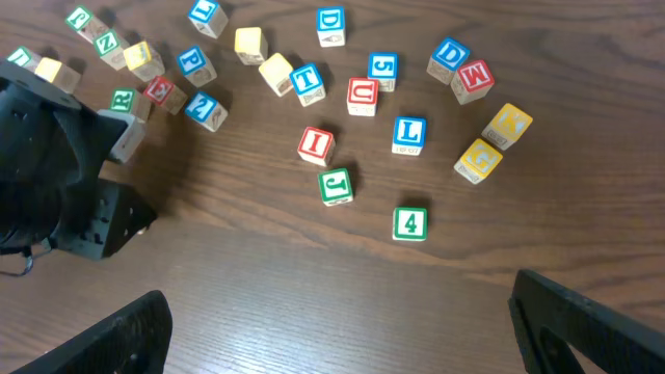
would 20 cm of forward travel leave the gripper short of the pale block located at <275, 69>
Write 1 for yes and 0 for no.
1
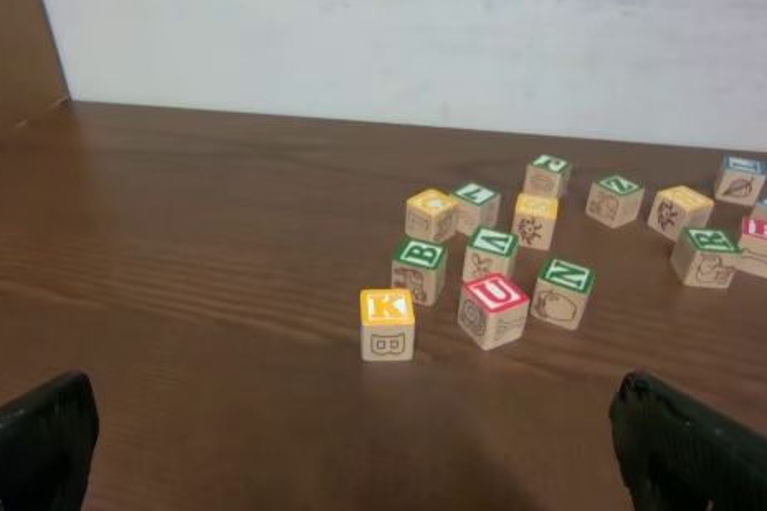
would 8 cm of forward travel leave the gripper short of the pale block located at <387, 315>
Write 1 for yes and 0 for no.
1
